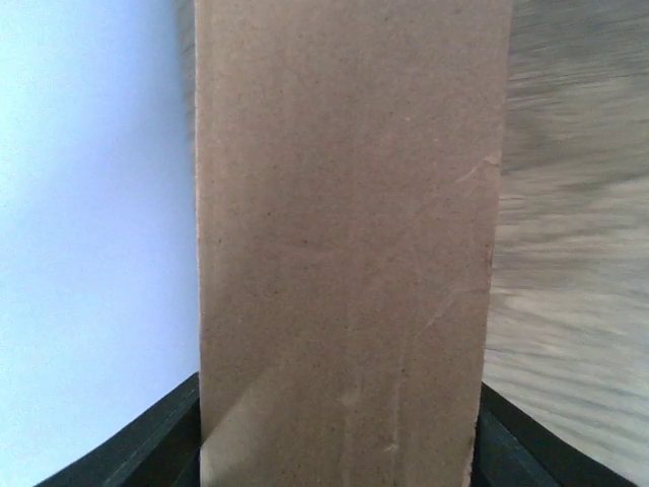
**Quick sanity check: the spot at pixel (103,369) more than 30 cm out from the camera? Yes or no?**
Yes.

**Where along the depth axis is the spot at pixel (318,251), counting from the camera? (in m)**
0.065 m.

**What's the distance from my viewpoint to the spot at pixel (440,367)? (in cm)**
6.7 cm.

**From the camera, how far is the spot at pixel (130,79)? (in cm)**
39.0 cm.

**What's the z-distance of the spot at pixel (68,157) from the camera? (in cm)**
35.3 cm.

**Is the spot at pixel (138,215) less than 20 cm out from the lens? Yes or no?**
No.

